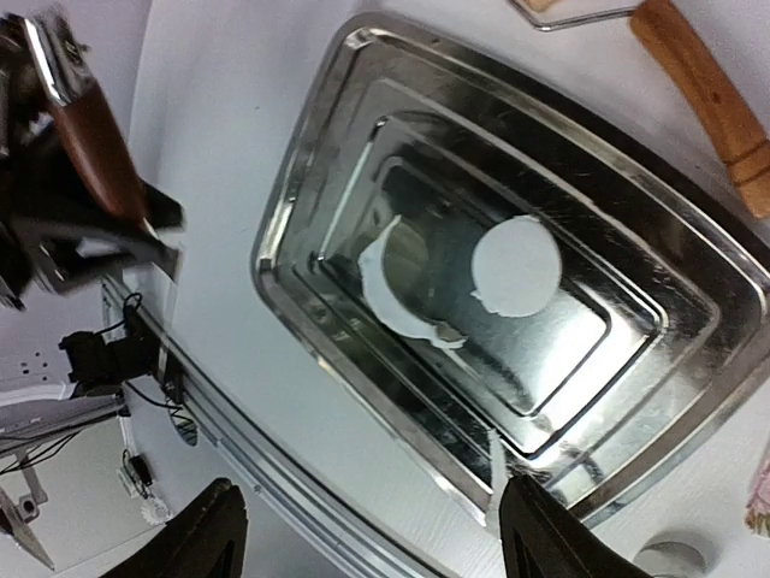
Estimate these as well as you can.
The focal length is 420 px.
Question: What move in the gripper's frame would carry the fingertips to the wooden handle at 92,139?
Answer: Left 12.6 cm; up 8.3 cm; forward 9.7 cm

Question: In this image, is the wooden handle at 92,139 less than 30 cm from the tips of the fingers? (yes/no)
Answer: Yes

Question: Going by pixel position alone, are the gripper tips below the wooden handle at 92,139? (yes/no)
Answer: Yes

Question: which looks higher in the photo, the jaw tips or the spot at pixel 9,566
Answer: The jaw tips

